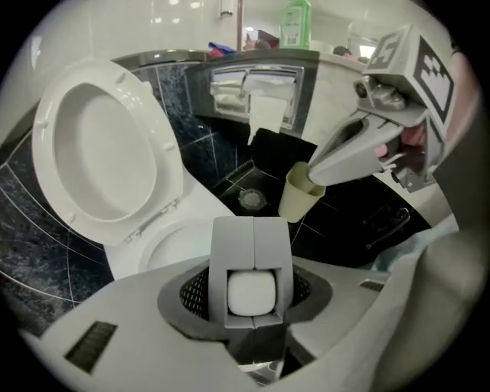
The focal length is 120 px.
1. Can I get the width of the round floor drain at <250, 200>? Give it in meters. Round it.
Roughly 0.20 meters
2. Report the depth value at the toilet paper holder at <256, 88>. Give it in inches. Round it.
Roughly 10 inches
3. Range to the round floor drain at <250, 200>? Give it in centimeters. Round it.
Roughly 87 centimeters
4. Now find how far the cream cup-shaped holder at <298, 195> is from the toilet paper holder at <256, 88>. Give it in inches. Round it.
Roughly 18 inches
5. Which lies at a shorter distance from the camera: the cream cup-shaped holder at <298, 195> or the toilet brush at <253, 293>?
The toilet brush
